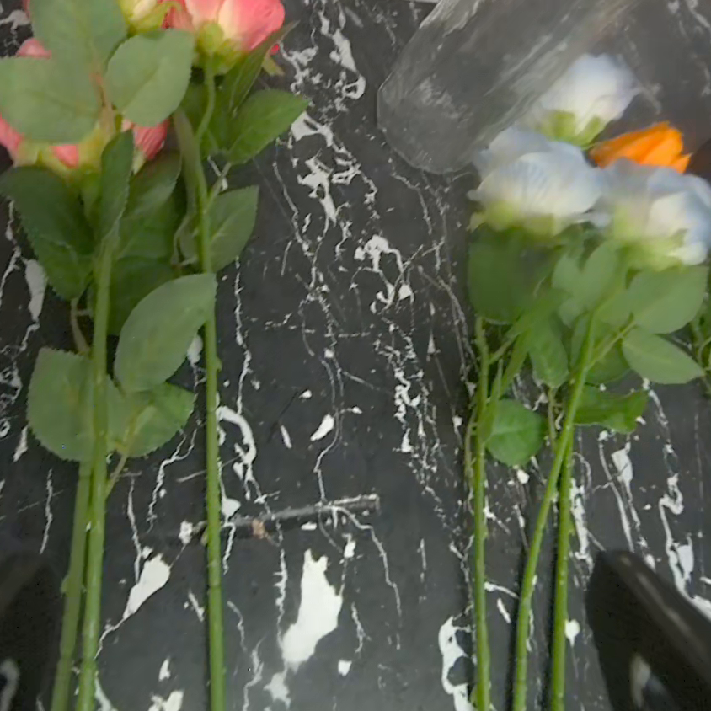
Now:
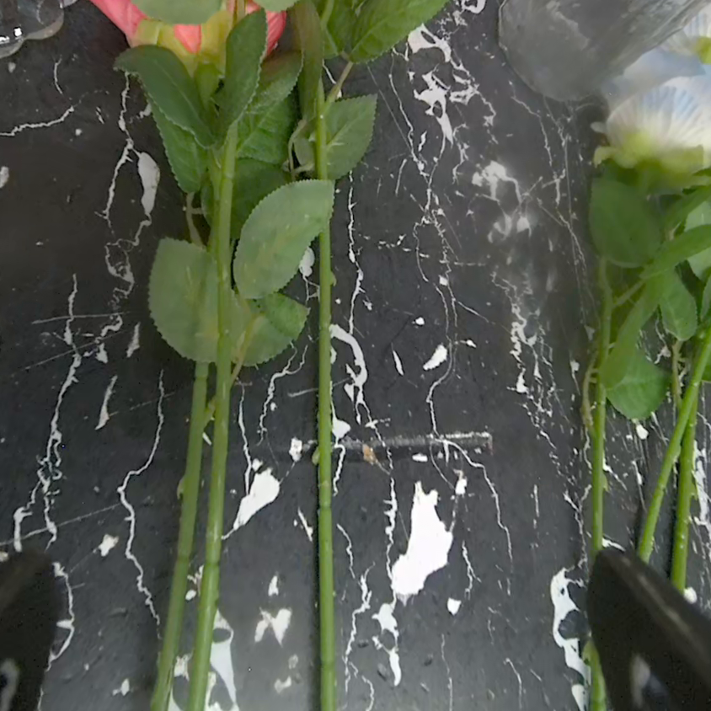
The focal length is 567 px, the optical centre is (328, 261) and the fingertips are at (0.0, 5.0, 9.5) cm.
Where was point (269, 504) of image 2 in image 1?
[160, 590]
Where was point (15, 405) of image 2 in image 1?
out of view
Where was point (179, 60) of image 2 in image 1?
[58, 176]
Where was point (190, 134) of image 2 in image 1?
[66, 248]
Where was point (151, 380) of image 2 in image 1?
[39, 481]
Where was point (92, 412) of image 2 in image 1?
out of view
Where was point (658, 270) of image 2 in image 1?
[527, 325]
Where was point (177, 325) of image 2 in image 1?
[57, 430]
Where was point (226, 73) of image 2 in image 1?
[100, 188]
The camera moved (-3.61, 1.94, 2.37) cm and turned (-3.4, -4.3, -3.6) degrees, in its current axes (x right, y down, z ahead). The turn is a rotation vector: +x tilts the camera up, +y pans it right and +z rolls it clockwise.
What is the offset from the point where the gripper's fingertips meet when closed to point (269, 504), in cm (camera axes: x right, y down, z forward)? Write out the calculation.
In image 1: (160, 590)
Lens distortion: small
Corrected for the turn = (160, 590) rotated by (3.4, 4.3, 3.6) degrees = (192, 531)
Disparity in x = 192 - 269 = -77 px
Pixels from centre = 192 - 328 = -136 px
Depth = (focal length * move right - pixels from centre * move ahead) / disparity = (567 * (-3.61) - (-136) * 2.37) / (-77) = (-2046.87 - (-322.32)) / (-77) = -1724.55 / (-77) = 22.4 cm
Right of the camera ~ -2.3 cm
Down from the camera ~ 9.1 cm
From the fingertips = (right, down, depth) - fingertips = (-2.3, 9.1, 22.4) - (0.0, 5.0, 9.5) = (-2.3, 4.1, 12.9) cm
Is that point where the fingertips would close? no
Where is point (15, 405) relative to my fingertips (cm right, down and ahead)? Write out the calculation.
In image 1: out of view, so can't triangulate
Estimated depth ~ 20.1 cm
Right of the camera ~ -11.1 cm
Down from the camera ~ 4.8 cm
From the fingertips = (right, down, depth) - fingertips = (-11.1, 4.8, 20.1) - (0.0, 5.0, 9.5) = (-11.1, -0.2, 10.6) cm
Is that point where the fingertips would close? no
